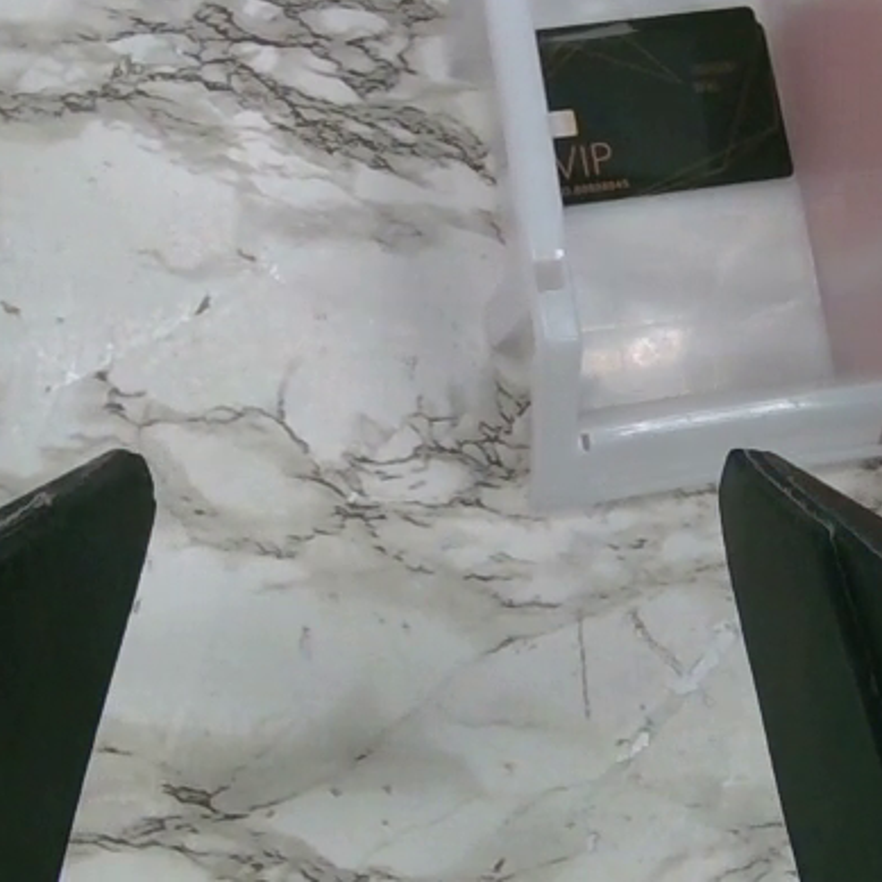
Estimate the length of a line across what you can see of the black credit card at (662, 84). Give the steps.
Actual size ≈ 5.9 cm
Endpoints: (653, 16), (676, 191)
Size in the image = √((676 - 653)² + (191 - 16)²) = 177 px
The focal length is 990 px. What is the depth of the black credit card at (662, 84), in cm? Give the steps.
Depth = focal length · actual size / size in the image = 990 · 5.9 / 177 = 33.0 cm
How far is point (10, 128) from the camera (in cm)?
29.3
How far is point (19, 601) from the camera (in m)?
0.105
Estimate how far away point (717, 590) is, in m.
0.304
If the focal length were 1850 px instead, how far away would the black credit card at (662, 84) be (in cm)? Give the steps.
Depth = focal length · actual size / size in the image = 1850 · 5.9 / 177 = 61.7 cm
